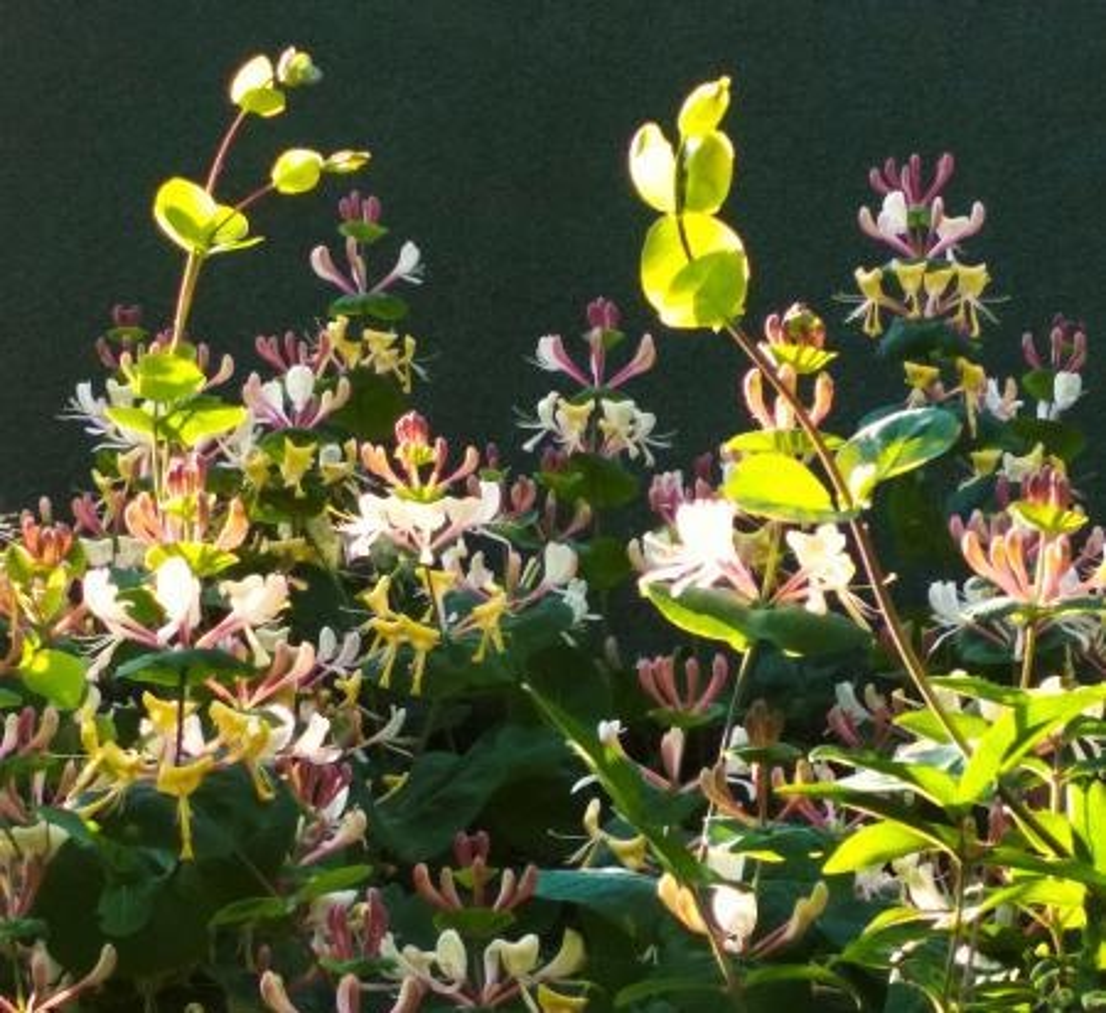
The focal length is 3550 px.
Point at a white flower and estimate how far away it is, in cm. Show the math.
Position in the image: (696, 549)
Edge pixels: (642, 576), (731, 532)
Span in pixels = sqrt((731 - 642)**2 + (576 - 532)**2) = 99 px
Real span ~ 3.2 cm
Depth = focal length * real span / span in pixels = 3550 * 3.2 / 99 = 114.7 cm
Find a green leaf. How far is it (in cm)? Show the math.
Position in the image: (755, 623)
Edge pixels: (645, 593), (866, 642)
Span in pixels = sqrt((866 - 645)**2 + (642 - 593)**2) = 226 px
Real span ~ 7.5 cm
Depth = focal length * real span / span in pixels = 3550 * 7.5 / 226 = 117.8 cm
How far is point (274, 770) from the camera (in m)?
1.32
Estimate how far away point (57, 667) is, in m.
1.25
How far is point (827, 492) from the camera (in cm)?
95.5
